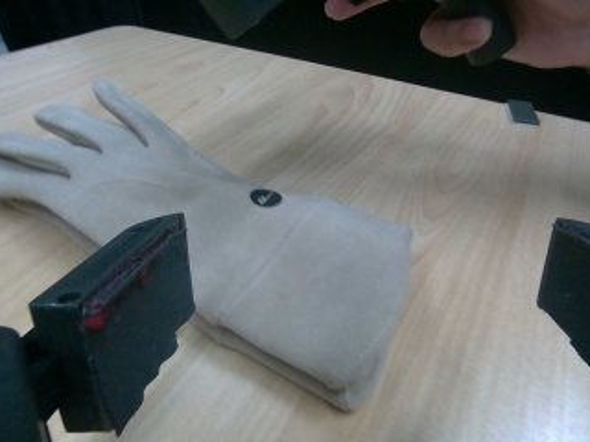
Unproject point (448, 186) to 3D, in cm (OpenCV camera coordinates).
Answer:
(9.8, -2.2, 24.6)

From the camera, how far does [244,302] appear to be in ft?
0.529

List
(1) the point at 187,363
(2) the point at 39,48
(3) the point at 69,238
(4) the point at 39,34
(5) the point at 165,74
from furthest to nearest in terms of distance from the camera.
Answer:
(4) the point at 39,34
(2) the point at 39,48
(5) the point at 165,74
(3) the point at 69,238
(1) the point at 187,363

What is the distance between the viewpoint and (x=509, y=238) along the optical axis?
0.683ft

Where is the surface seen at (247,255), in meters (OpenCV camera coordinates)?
(-0.020, 0.015, 0.174)

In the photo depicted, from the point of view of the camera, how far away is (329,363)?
0.481ft

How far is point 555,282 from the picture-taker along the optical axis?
86 mm

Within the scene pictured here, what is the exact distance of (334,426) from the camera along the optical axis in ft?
0.457

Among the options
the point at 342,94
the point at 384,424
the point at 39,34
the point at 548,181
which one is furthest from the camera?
the point at 39,34

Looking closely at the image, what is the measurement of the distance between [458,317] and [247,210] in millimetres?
106

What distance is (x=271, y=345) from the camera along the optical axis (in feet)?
0.497

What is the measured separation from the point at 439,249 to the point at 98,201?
6.64 inches

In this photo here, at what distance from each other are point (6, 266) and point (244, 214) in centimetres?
12.0

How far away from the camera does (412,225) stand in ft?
0.722

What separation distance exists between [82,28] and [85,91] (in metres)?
1.529

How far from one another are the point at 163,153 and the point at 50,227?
7.5 centimetres

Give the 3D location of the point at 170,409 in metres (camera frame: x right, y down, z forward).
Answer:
(-0.044, 0.068, 0.147)

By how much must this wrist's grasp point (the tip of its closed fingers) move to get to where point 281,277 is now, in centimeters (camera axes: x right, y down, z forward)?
(-2.5, 1.6, 5.5)

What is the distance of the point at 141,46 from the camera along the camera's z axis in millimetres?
473

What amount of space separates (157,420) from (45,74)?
15.22 inches

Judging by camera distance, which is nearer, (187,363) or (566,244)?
(566,244)

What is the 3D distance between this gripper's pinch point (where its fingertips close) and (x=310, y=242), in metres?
0.065

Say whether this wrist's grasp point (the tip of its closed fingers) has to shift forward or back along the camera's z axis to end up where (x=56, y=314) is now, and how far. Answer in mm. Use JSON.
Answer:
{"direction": "back", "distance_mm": 50}

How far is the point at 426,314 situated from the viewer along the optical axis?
6.83 inches

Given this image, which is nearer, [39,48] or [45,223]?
[45,223]

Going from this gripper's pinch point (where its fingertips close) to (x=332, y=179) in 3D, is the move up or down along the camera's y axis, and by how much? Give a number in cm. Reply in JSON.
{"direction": "up", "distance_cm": 3.4}

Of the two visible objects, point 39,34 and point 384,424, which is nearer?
point 384,424
